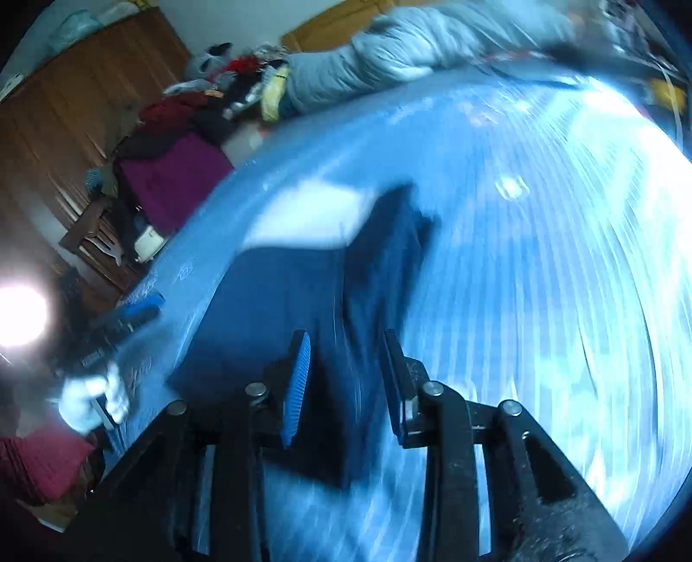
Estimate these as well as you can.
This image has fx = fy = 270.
Checking: how far is the spot at pixel 528,243 from my camera right now? Use a full sentence. Answer: Along the camera's viewing axis, the spot at pixel 528,243 is 20.0 centimeters out.
Quick check: how far is the spot at pixel 350,199 from the spot at pixel 368,104? Use a full sentence. Answer: The estimated distance from the spot at pixel 368,104 to the spot at pixel 350,199 is 69.2 centimeters.
Which is the more faraway one, the spot at pixel 379,221 or the spot at pixel 368,104? Use a full sentence. Answer: Between the spot at pixel 379,221 and the spot at pixel 368,104, the object deeper in the scene is the spot at pixel 368,104.
